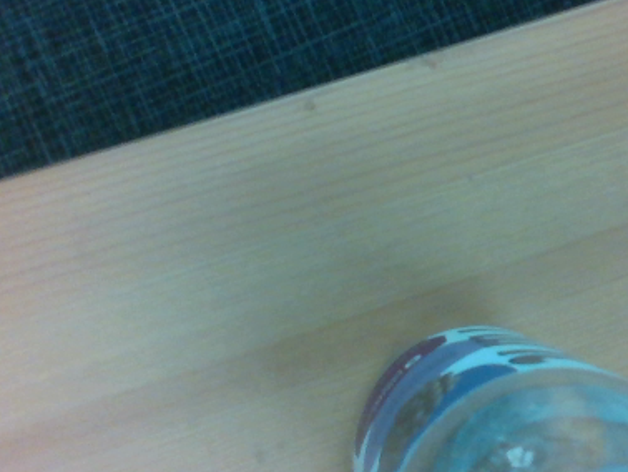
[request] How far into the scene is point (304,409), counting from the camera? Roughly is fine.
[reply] 307 mm
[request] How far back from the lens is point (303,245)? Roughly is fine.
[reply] 307 mm
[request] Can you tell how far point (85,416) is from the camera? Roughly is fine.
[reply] 305 mm
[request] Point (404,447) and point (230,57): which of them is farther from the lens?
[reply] point (230,57)
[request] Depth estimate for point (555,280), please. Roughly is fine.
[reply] 309 mm
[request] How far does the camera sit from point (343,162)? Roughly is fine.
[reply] 308 mm
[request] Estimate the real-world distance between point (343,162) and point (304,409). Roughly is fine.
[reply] 76 mm
